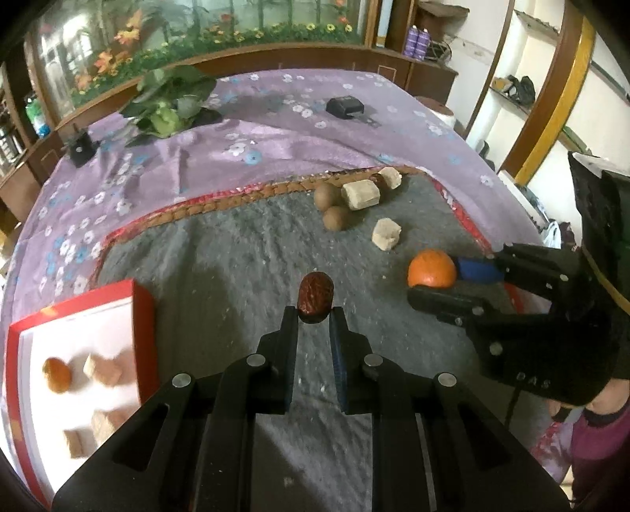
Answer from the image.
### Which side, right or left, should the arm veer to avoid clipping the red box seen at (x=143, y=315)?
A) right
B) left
A

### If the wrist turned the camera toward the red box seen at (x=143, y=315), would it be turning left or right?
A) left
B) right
A

